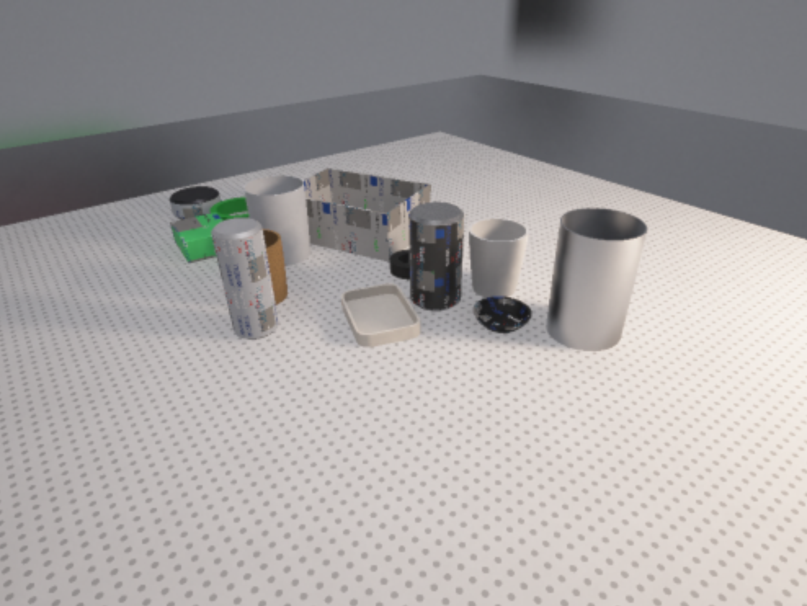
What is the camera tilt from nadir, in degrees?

59

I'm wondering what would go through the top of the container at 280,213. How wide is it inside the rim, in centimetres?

8.2

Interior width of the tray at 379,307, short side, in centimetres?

7.1

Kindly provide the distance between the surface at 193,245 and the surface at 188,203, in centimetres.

17.0

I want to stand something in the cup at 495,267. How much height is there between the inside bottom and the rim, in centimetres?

8.2

